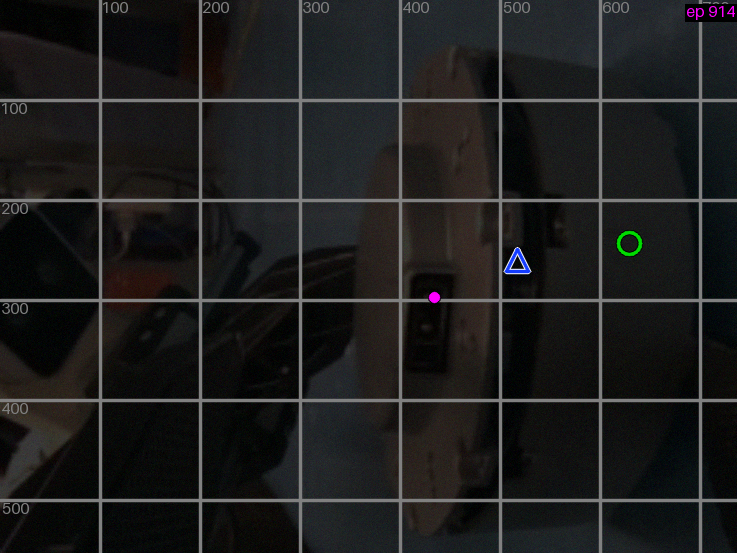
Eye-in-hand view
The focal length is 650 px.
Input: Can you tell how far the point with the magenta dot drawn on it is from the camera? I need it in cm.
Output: 9.3 cm
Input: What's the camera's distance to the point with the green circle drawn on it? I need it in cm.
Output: 9.1 cm
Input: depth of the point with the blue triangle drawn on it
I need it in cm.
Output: 9.1 cm
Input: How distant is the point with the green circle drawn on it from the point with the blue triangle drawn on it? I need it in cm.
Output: 1.6 cm
